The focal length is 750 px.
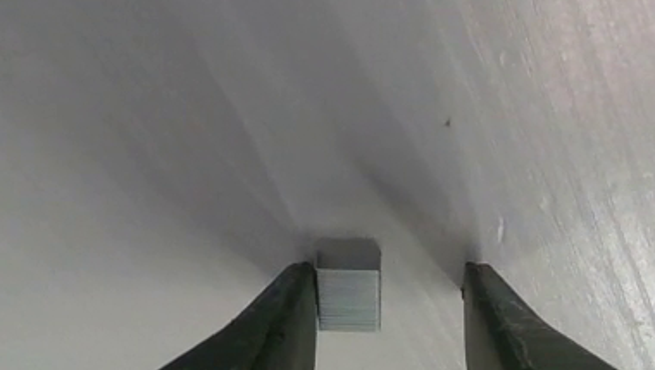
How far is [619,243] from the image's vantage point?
0.142 m

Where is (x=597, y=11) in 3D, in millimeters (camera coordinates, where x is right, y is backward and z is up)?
(43, -115, 28)

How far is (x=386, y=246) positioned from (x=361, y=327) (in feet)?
0.074

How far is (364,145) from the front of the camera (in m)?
0.133

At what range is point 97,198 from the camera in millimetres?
145

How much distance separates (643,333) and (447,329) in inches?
1.69

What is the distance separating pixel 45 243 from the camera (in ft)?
0.499

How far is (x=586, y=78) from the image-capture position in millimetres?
122

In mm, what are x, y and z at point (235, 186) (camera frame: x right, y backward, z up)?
(-17, -141, 0)

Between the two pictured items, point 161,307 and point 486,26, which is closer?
point 486,26

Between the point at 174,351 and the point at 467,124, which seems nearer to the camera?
the point at 467,124

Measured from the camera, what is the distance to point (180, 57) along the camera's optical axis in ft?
0.414

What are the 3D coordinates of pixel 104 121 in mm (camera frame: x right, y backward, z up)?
(-39, -135, 11)

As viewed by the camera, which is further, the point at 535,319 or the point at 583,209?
the point at 583,209

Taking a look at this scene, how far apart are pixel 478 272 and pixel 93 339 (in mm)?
87

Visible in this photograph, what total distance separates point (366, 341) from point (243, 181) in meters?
0.048

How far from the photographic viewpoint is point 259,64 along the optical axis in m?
0.126

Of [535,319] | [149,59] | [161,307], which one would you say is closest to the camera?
[535,319]

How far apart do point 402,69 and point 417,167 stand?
0.066 feet

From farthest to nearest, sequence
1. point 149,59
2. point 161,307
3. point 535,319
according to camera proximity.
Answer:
1. point 161,307
2. point 149,59
3. point 535,319

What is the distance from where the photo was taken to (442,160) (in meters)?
0.134

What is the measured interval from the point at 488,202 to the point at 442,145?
1.6 cm

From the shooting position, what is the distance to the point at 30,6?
0.404ft
